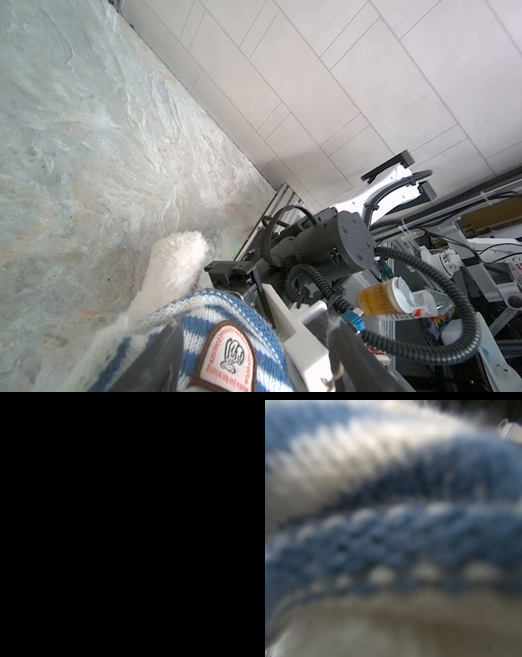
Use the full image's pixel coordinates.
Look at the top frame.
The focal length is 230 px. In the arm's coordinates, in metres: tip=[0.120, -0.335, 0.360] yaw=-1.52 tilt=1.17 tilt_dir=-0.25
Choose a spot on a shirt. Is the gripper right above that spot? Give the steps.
Shirt: pixel (222, 308)
Spot straight below the gripper: (108, 363)
Gap right in the picture ~ 0.007 m
Gap up in the picture ~ 0.017 m
Picture right, in the arm's axes = (cos(yaw), sin(yaw)) = (cos(-1.52), sin(-1.52)) = (0.051, -0.999)
Picture up, in the arm's axes = (-sin(yaw), cos(yaw)) = (0.999, 0.051)
Move = gap right * picture right + gap up * picture up = 0.007 * (0.051, -0.999) + 0.017 * (0.999, 0.051) = (0.017, -0.006) m
New position = tip + move = (0.120, -0.335) + (0.017, -0.006) = (0.137, -0.341) m
Distance to move = sqrt(0.017**2 + (-0.006)**2) = 0.018 m
Lined up (within 0.02 m)? 0.018 < 0.02, so yes
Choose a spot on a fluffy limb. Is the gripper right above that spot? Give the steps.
Fluffy limb: pixel (179, 261)
Spot straight below the gripper: (108, 363)
Gap right in the picture ~ 0.005 m
Gap up in the picture ~ 0.069 m
Picture right, in the arm's axes = (cos(yaw), sin(yaw)) = (cos(-1.52), sin(-1.52)) = (0.051, -0.999)
Picture up, in the arm's axes = (-sin(yaw), cos(yaw)) = (0.999, 0.051)
Move = gap right * picture right + gap up * picture up = 0.005 * (0.051, -0.999) + 0.069 * (0.999, 0.051) = (0.069, -0.001) m
New position = tip + move = (0.120, -0.335) + (0.069, -0.001) = (0.189, -0.336) m
Distance to move = sqrt(0.069**2 + (-0.001)**2) = 0.069 m
Lined up (within 0.02 m)? 0.069 >= 0.02, so no
